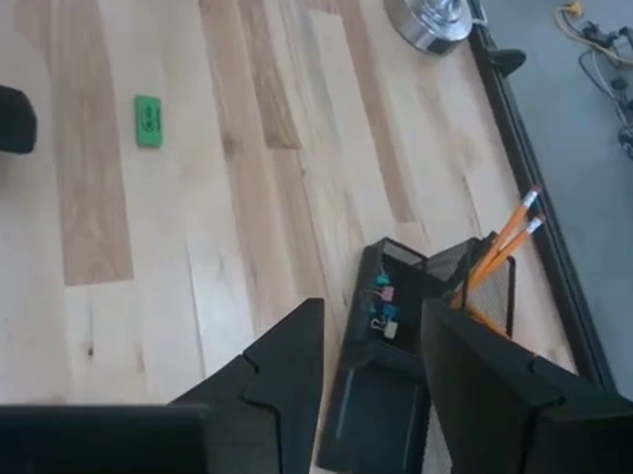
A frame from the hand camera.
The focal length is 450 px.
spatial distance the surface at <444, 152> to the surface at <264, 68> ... 242 millimeters.
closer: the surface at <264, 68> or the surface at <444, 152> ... The surface at <264, 68>.
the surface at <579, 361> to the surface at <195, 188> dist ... 499 millimeters.
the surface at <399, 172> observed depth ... 508 millimeters.
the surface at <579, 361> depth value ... 542 millimeters.
